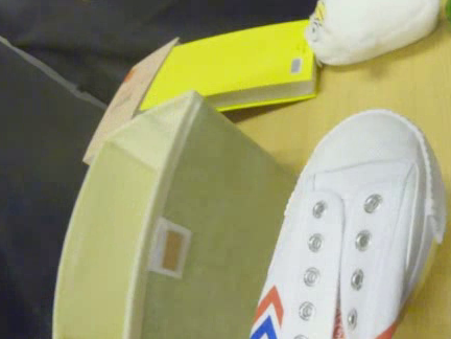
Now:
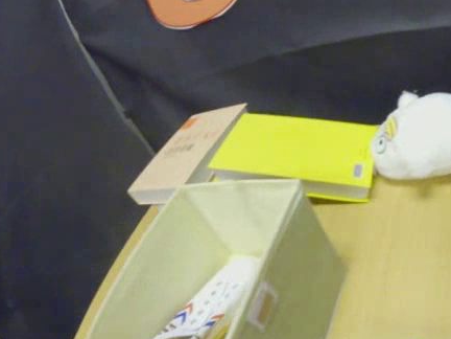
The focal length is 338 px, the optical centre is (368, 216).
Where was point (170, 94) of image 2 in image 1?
[112, 56]
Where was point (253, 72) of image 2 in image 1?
[183, 9]
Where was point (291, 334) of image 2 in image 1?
[226, 273]
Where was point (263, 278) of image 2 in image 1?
[160, 217]
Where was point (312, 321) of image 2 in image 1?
[260, 247]
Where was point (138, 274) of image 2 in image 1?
[86, 240]
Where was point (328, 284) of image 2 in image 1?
[273, 199]
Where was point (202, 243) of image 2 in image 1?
[147, 188]
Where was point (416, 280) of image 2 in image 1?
hidden
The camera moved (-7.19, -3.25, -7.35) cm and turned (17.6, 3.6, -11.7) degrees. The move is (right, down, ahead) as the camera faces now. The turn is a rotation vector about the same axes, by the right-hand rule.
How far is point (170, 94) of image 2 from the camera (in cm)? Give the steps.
In image 1: (112, 56)
Lens distortion: too large to triangulate
Estimated depth ≈ 76.3 cm
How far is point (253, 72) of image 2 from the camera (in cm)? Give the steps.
In image 1: (183, 9)
Lens distortion: too large to triangulate
Estimated depth ≈ 70.5 cm
